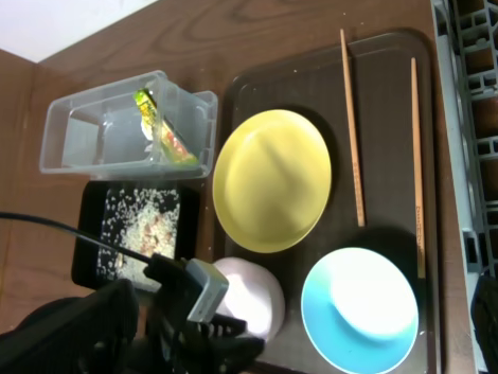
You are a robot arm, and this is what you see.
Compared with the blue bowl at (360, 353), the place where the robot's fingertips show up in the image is higher.
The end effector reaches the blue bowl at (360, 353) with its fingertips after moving 6.3 cm to the right, 23.3 cm down and 17.3 cm forward.
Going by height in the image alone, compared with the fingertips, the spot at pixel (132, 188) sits higher.
